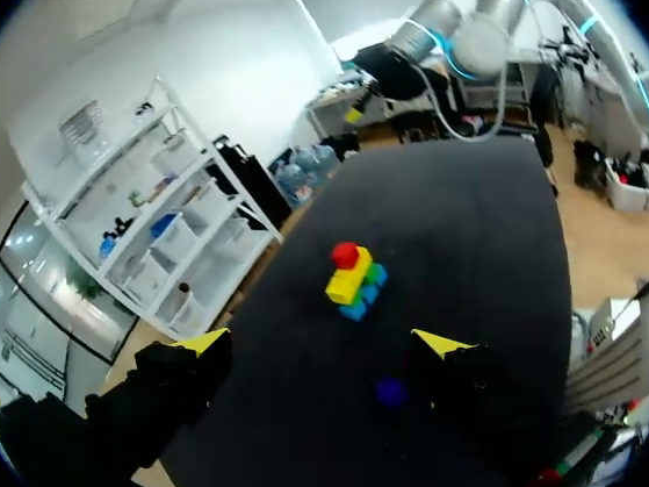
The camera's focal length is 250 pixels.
[request] Please verify whether the lens is less than 0.2 m from the purple cube at x=389, y=393.
[reply] No
[request] Give me the direct distance from the point at x=187, y=65 to the purple cube at x=389, y=393. Answer in a sentence.
[reply] The purple cube at x=389, y=393 lies at a distance from the point at x=187, y=65 of about 2.61 m.
[request] What's the distance to the point at x=246, y=394 from the camera position? Answer in a sentence.
[reply] The point at x=246, y=394 is at a depth of 0.38 m.
[request] I'm wondering how far the point at x=246, y=394 is from the point at x=253, y=130. Answer in a sentence.
[reply] distance from the point at x=253, y=130 to the point at x=246, y=394 is roughly 2.39 m
[request] How far from the camera would you say the point at x=187, y=65 is? Answer in a sentence.
[reply] The point at x=187, y=65 appears at a camera distance of 1.54 m.
[request] Next: the point at x=488, y=106 or the point at x=143, y=395, which is closer to the camera? Answer in a sentence.
[reply] Checking the point at x=488, y=106 against the point at x=143, y=395, the one with less depth is the point at x=143, y=395.
